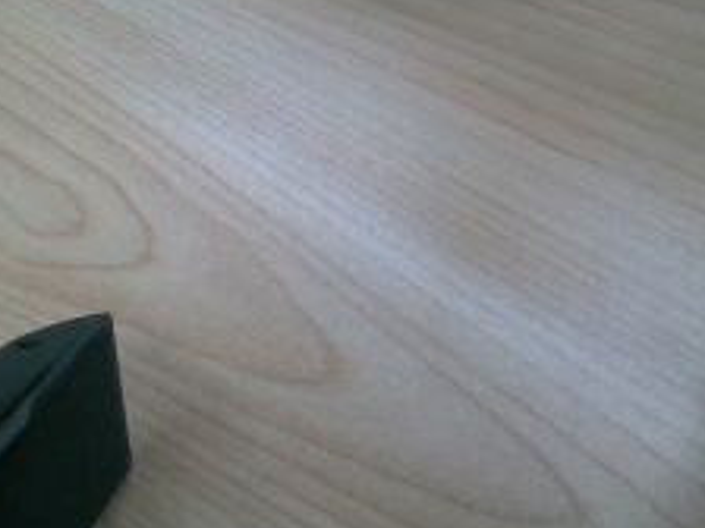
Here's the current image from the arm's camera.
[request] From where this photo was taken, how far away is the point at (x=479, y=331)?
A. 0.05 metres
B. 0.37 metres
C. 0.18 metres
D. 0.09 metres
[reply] D. 0.09 metres
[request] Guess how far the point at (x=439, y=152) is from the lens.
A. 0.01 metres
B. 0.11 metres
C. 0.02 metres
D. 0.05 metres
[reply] B. 0.11 metres
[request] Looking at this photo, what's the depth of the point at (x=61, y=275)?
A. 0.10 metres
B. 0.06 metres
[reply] A. 0.10 metres
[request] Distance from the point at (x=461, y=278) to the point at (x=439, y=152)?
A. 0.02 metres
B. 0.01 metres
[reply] A. 0.02 metres
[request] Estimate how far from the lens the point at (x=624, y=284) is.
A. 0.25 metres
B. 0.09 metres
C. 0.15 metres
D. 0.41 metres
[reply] B. 0.09 metres
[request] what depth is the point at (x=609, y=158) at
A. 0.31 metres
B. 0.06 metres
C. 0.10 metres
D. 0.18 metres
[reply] C. 0.10 metres
